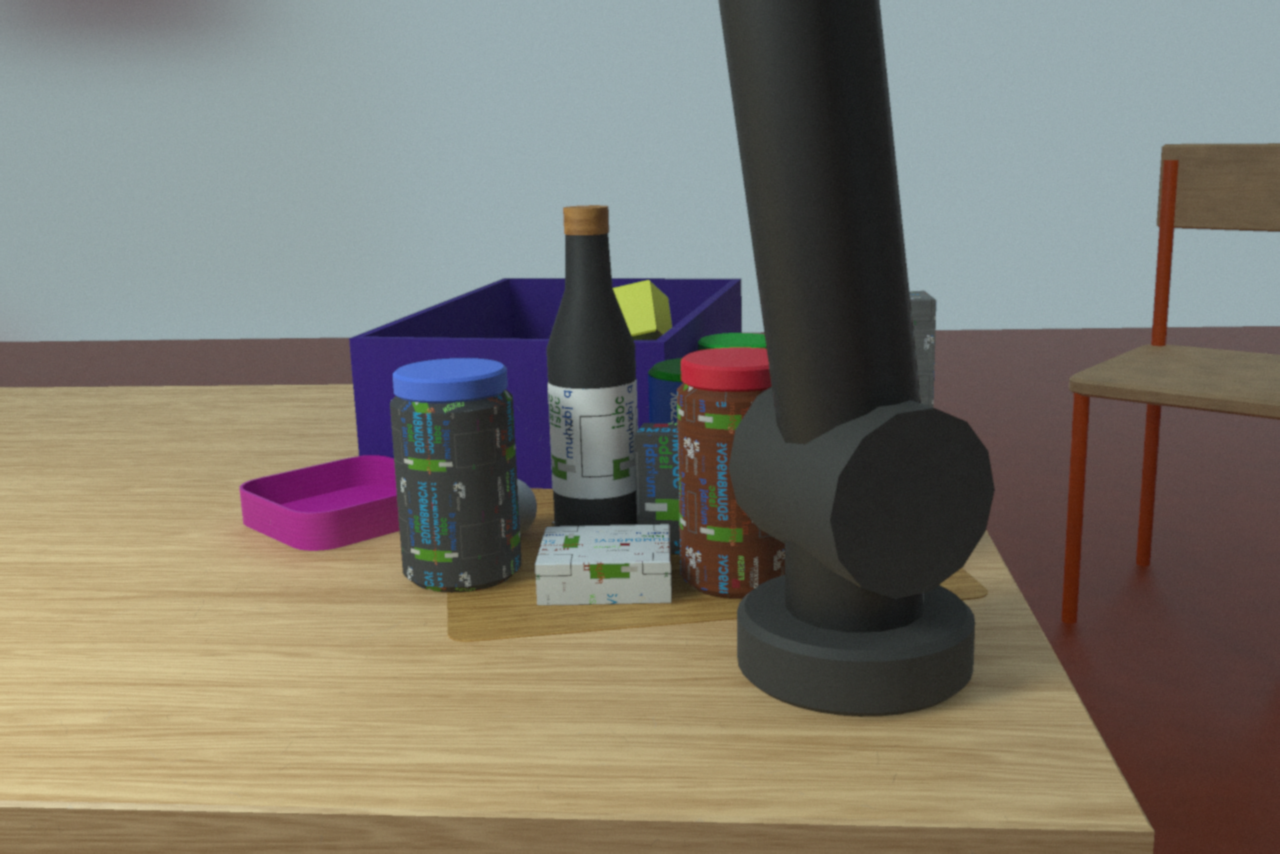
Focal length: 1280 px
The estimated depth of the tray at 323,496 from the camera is 1.008 meters.
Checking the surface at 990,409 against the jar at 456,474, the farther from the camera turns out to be the surface at 990,409.
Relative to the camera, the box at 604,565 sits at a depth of 0.771 meters.
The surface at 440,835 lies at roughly 0.555 meters from the camera.
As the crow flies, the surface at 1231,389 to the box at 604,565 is 1.704 meters.
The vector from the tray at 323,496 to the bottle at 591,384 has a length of 0.289 meters.
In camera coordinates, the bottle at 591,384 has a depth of 0.837 meters.
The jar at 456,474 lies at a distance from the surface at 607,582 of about 0.113 meters.
